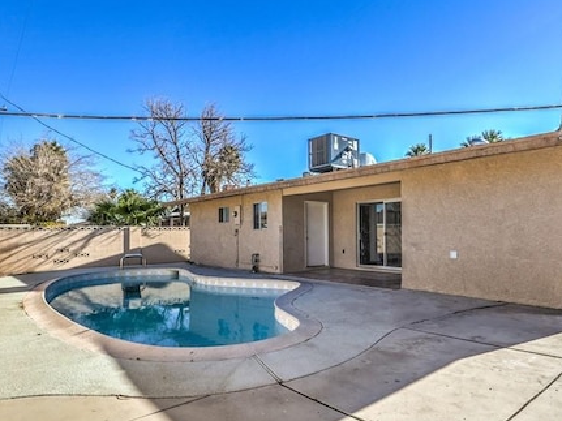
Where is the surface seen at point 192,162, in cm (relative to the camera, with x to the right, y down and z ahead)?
(-569, -313, 2608)

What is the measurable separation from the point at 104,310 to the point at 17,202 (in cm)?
1612

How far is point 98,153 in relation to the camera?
25.1 meters

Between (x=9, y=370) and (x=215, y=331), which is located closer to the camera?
(x=9, y=370)

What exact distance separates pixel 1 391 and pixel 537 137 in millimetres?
7832

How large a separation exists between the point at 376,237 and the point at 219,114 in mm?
17236

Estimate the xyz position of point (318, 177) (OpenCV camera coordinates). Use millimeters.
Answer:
(1080, -881, 10330)

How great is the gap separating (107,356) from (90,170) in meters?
22.9

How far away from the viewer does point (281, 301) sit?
25.5ft

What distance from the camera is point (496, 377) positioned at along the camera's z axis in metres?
3.35

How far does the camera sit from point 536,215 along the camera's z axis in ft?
20.9

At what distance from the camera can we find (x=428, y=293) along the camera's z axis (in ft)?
25.9

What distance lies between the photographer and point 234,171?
2647 centimetres

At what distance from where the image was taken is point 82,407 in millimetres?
3283

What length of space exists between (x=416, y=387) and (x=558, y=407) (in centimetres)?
114

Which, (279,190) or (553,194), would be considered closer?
(553,194)

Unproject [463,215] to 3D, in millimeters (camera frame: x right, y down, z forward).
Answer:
(3863, 107, 7504)

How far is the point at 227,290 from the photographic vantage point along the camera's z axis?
11899 millimetres

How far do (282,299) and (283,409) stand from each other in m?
5.06

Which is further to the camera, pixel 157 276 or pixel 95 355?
pixel 157 276

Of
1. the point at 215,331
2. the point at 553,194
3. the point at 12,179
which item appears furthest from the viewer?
the point at 12,179

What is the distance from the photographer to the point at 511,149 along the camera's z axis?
633cm

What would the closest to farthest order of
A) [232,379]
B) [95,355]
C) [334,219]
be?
[232,379]
[95,355]
[334,219]
